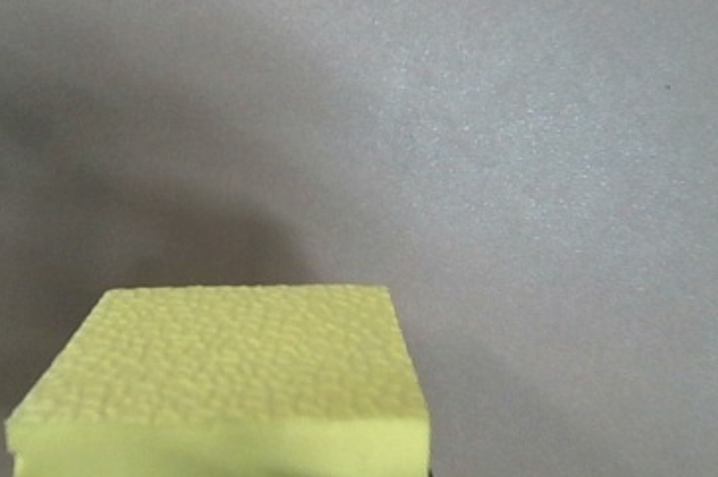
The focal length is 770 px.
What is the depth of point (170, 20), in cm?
21.0
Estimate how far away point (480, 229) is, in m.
0.216
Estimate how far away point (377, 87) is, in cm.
21.2
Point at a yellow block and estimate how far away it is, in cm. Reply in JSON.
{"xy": [219, 444], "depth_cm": 10.6}
